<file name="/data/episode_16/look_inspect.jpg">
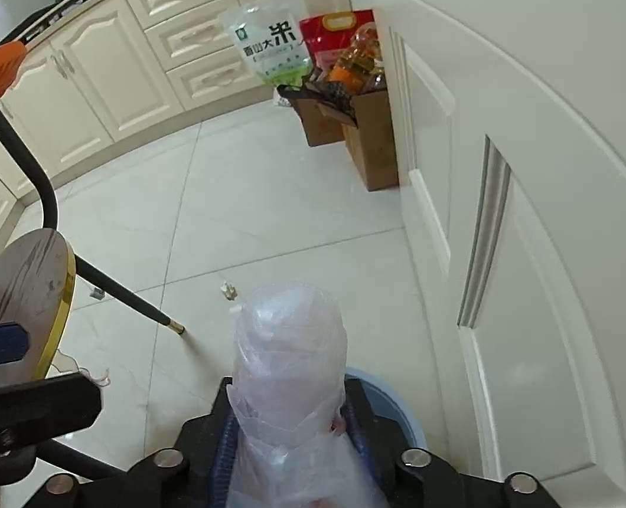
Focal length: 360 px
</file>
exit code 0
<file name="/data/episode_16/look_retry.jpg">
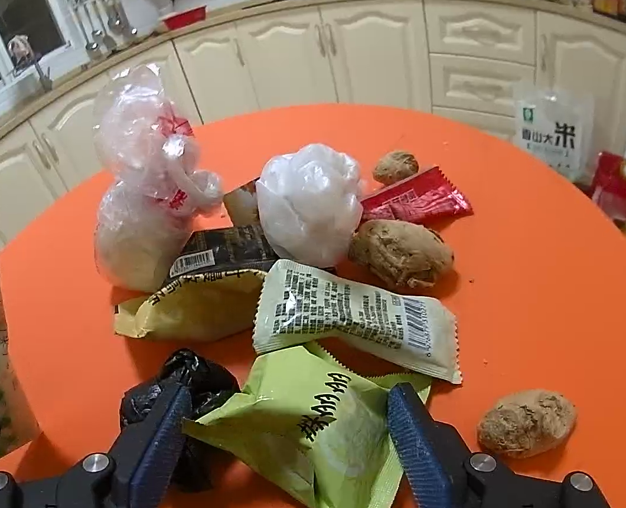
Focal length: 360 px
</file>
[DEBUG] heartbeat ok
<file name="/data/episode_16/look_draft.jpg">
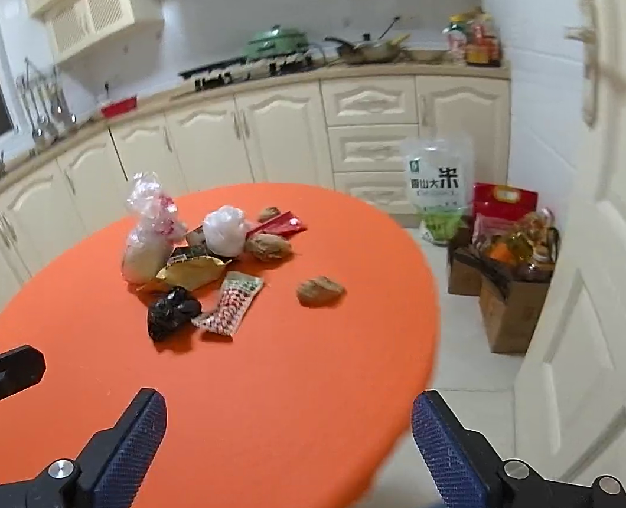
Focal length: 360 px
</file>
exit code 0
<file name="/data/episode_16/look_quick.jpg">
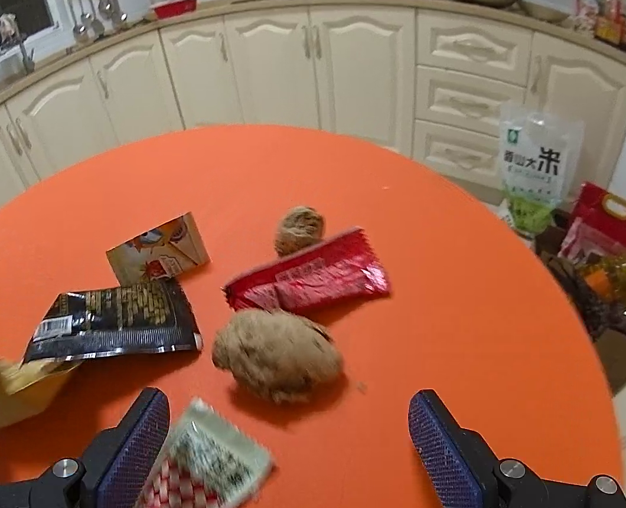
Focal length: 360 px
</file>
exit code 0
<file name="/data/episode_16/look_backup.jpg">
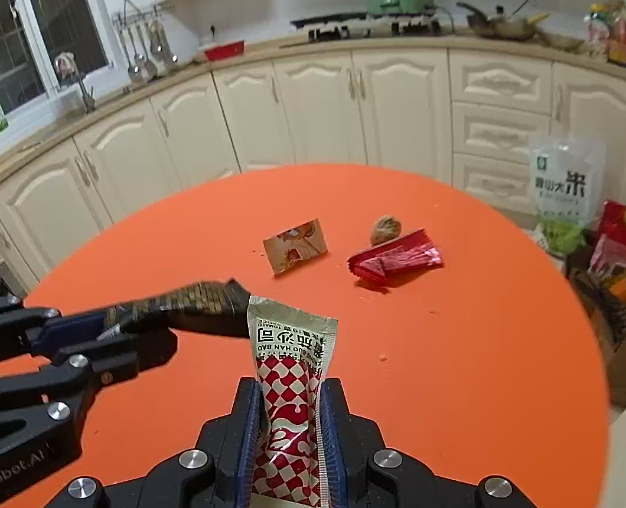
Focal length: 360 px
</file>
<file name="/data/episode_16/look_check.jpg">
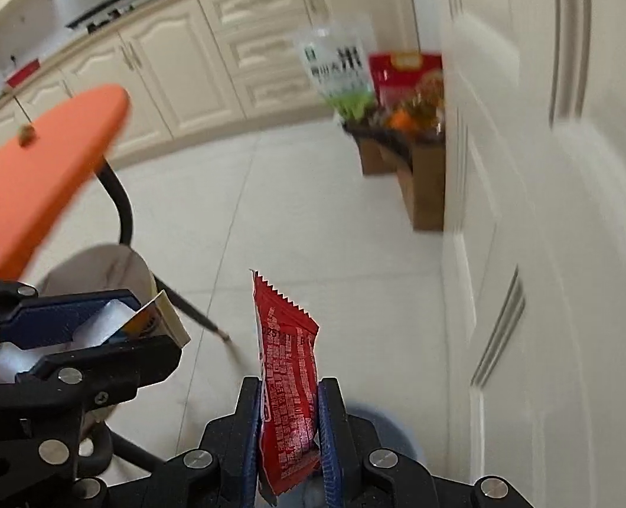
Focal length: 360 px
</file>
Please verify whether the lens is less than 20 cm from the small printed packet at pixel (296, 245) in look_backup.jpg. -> no
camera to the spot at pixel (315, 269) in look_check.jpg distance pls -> 104.8 cm
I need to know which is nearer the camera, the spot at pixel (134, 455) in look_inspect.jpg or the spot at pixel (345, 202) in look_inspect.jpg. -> the spot at pixel (134, 455) in look_inspect.jpg
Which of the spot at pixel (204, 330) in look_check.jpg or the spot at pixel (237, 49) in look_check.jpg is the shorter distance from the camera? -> the spot at pixel (204, 330) in look_check.jpg
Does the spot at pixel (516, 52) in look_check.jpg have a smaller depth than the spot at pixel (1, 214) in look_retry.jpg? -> yes
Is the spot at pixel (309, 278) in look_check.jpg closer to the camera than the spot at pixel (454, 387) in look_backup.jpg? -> no
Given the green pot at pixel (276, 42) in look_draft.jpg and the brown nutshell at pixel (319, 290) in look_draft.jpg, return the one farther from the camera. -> the green pot
